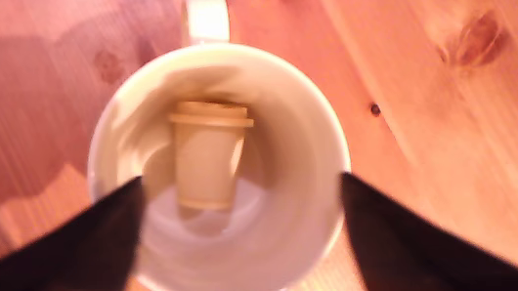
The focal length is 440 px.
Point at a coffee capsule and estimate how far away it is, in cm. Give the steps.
Position in the image: (205, 155)
Endpoints: (211, 103), (211, 210)
Apparent span = 210 - 103 = 107 px
Actual span: about 4.5 cm
Distance from the camera = focal length * actual span / apparent span = 440 * 4.5 / 107 = 18.5 cm
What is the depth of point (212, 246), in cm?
18.7
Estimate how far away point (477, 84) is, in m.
0.243
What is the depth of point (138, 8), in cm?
22.3
